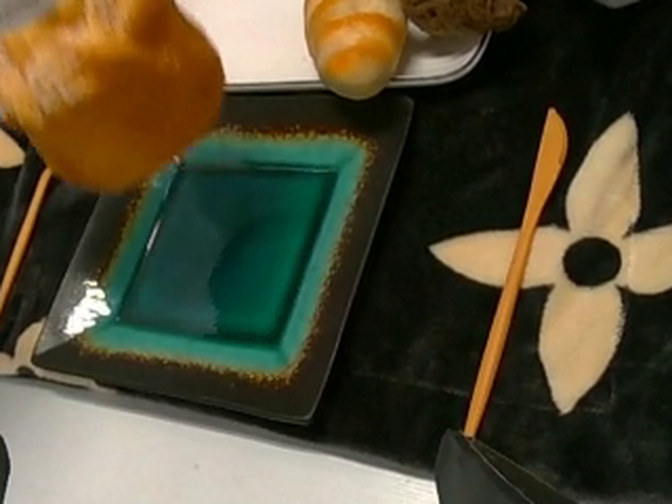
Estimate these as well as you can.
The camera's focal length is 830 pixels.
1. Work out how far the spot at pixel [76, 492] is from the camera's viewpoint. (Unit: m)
Depth: 0.479 m.
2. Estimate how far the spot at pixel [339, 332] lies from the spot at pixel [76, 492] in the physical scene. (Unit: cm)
About 19.5 cm apart.
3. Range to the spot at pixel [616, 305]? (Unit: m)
Somewhere near 0.406 m.
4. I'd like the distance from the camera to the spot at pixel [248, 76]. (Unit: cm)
Roughly 56.3 cm.
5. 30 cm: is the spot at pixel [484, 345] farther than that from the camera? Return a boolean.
True
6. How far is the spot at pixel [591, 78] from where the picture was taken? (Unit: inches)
Depth: 18.6 in.
